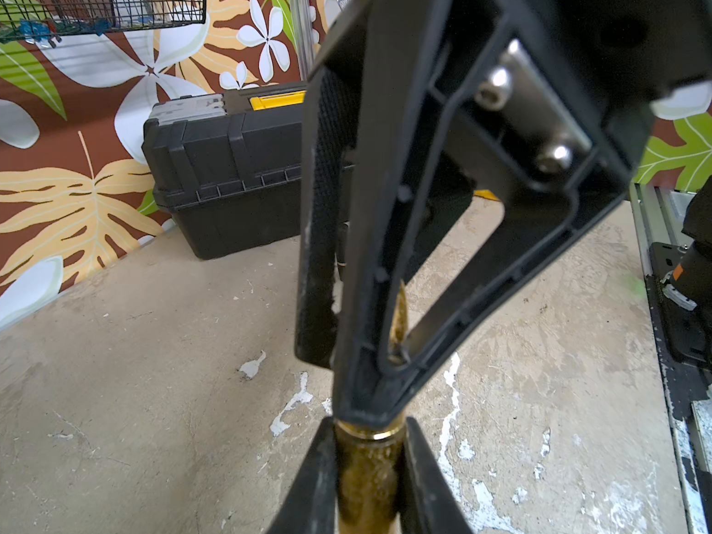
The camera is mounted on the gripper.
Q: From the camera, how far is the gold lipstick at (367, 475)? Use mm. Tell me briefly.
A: Roughly 77 mm.
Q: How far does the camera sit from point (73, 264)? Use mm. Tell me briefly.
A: Approximately 501 mm.
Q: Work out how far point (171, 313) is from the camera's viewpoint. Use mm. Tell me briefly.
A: Maybe 413 mm.
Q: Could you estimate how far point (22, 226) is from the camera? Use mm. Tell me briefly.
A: Roughly 439 mm.
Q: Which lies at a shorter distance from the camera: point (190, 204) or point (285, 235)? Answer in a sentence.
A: Point (190, 204) is the nearer one.
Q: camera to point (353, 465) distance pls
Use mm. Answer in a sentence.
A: I'd estimate 77 mm.
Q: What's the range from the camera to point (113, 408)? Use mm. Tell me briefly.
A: 323 mm, roughly.
